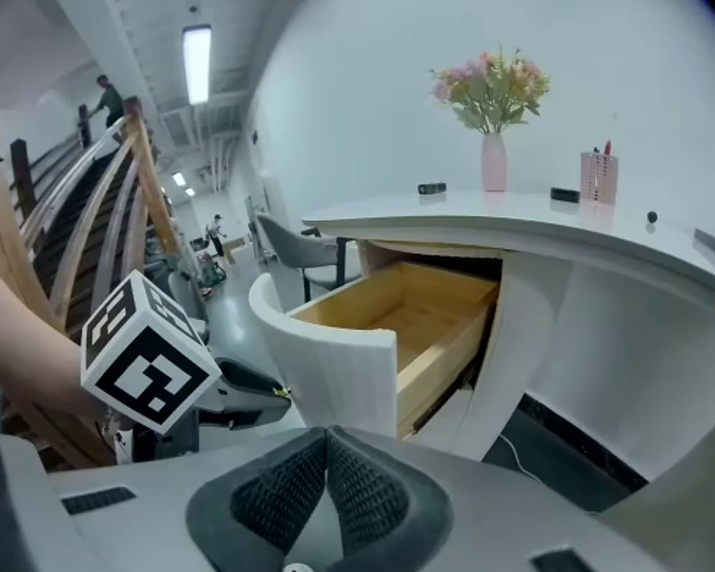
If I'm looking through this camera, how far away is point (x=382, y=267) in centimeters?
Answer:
The camera is 45.8 centimetres from point (x=382, y=267).
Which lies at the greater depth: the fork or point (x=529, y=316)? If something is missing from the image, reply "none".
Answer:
none
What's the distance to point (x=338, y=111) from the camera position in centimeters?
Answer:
Roughly 112.3 centimetres from the viewpoint.
